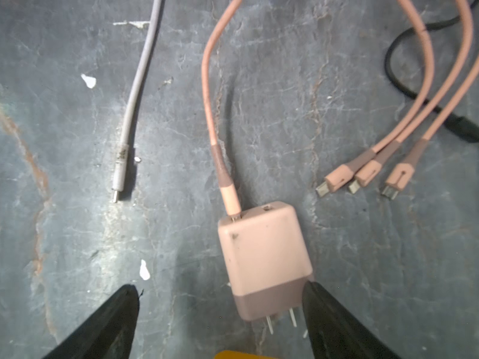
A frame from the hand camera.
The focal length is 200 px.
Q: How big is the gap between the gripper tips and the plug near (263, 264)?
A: 1.0 inches
